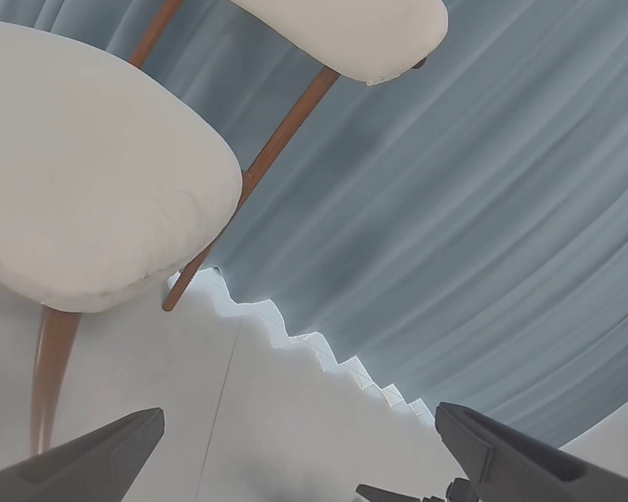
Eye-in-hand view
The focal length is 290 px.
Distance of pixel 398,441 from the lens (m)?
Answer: Approximately 0.904 m.
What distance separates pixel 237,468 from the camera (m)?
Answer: Estimated at 0.486 m.
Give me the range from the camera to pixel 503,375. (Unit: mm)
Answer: It's about 1014 mm away.
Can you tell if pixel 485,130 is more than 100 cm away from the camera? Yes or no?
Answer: no
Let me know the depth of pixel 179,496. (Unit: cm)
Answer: About 37.4 cm from the camera.
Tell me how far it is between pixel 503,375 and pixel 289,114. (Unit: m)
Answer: Just about 1.222 m.
